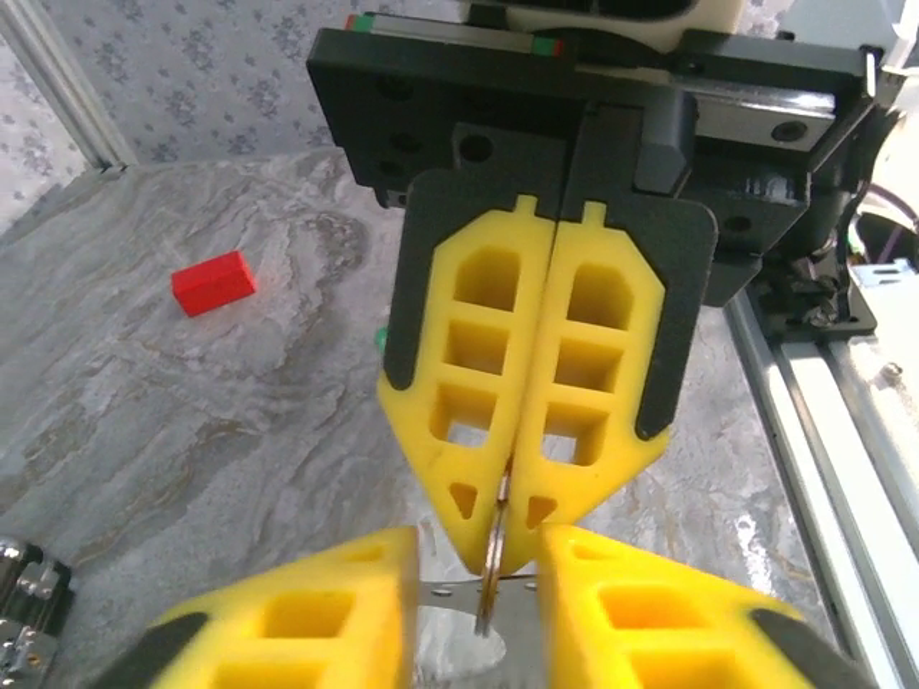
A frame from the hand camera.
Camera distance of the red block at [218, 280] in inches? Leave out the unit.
18.4
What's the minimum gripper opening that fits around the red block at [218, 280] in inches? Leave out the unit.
1.5
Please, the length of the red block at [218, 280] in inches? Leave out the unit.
2.5
